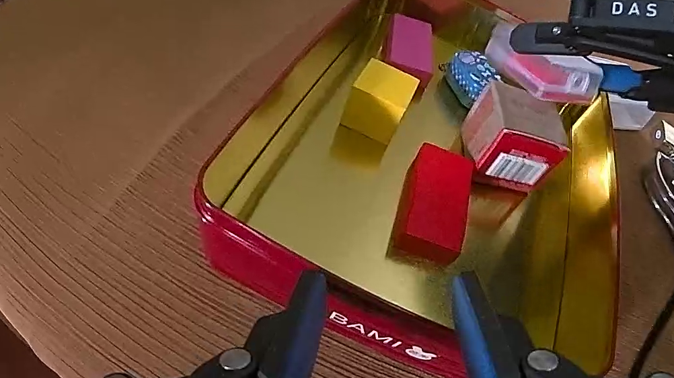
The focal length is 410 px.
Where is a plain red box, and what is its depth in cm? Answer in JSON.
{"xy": [434, 205], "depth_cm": 19.1}
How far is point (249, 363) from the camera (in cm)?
7.4
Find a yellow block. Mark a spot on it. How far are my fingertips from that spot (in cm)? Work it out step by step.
Where the fingertips would meet: at (388, 272), depth ≈ 13.1 cm
Yellow block: at (381, 92), depth ≈ 20.3 cm
Ahead = object depth − fingertip depth = 20.3 − 13.1 = 7.2 cm
Right of the fingertips ≈ -0.4 cm
Down from the fingertips ≈ -7.1 cm
Straight-line distance = √(ahead² + right² + down²) = √(7.2² + (-0.4)² + (-7.1)²) = 10.1 cm
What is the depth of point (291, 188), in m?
0.193
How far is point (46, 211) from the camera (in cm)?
14.6
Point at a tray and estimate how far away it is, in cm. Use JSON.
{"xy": [299, 193], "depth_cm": 19.3}
